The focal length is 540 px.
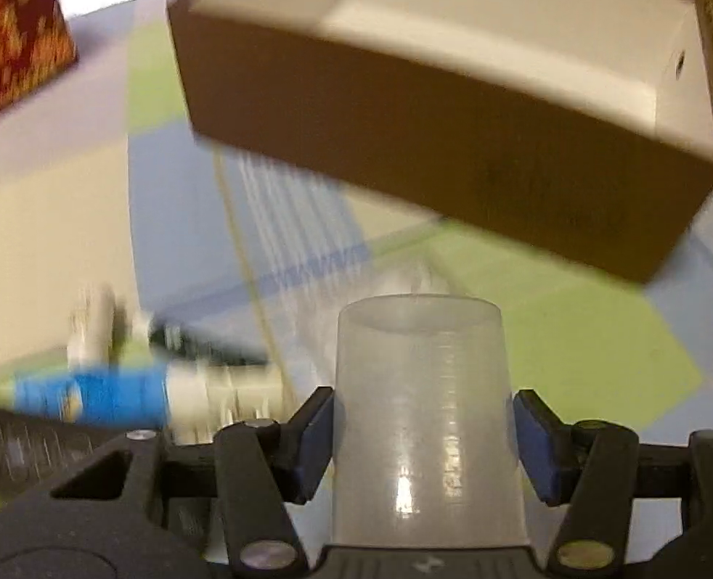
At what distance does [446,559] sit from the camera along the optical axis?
0.061 metres

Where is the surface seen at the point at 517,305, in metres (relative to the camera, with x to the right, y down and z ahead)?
(0.091, 0.010, 0.299)

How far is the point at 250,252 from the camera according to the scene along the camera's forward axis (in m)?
0.320

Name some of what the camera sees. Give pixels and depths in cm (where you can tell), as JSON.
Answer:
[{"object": "box", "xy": [432, 124], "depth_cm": 27.5}, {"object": "clear cup", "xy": [428, 422]}]

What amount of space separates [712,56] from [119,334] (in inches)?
16.29

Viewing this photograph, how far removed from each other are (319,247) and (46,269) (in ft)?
0.598

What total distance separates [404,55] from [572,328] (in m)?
0.175

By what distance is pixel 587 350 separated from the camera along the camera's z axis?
0.924ft

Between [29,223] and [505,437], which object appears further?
[29,223]

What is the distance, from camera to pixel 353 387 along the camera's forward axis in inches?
5.43

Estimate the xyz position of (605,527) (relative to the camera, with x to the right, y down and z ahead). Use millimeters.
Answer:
(33, 33, 64)

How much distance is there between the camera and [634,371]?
0.894 feet

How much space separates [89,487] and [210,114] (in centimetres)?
30.7

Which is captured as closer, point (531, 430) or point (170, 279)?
point (531, 430)

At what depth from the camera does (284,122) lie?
0.322 m

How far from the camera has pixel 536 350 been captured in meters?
0.282

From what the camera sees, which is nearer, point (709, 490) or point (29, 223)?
point (709, 490)

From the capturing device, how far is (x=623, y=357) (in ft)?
0.912
